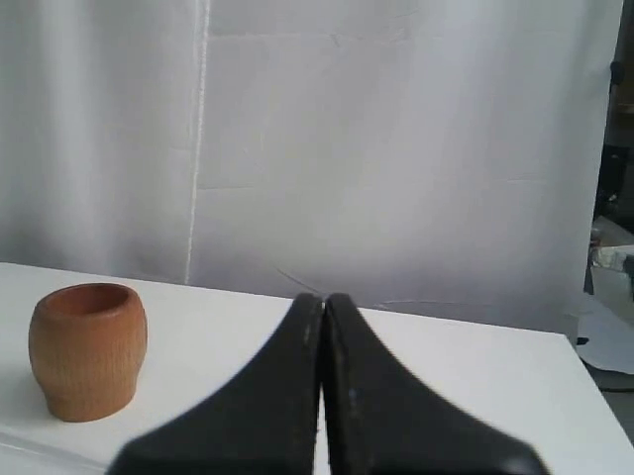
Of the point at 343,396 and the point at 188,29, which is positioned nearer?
the point at 343,396

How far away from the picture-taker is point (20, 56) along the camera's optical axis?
2.673ft

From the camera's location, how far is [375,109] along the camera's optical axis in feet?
2.551

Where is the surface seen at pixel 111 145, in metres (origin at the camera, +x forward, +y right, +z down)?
(0.841, -0.351, -0.123)

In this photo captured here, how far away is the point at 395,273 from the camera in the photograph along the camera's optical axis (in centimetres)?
83.5

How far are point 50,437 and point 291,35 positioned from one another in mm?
616

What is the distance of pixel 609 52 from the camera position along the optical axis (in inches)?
28.04

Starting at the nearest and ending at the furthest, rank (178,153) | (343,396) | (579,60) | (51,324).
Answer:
(343,396), (51,324), (579,60), (178,153)

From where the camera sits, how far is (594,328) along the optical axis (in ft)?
3.342

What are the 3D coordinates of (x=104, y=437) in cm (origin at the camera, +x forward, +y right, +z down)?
(44.8, -19.2, 20.0)

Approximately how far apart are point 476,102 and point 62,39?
66.8cm

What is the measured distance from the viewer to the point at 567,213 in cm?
76.9

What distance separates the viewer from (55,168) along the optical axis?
86.5cm

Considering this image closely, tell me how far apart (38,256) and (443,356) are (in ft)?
2.463

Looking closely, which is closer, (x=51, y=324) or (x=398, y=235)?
(x=51, y=324)

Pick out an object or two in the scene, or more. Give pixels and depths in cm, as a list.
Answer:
- white curtain (396, 148): 78.7 cm
- mortar (87, 348): 44.4 cm

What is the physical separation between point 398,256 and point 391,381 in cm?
76.3

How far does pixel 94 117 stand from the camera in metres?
0.830
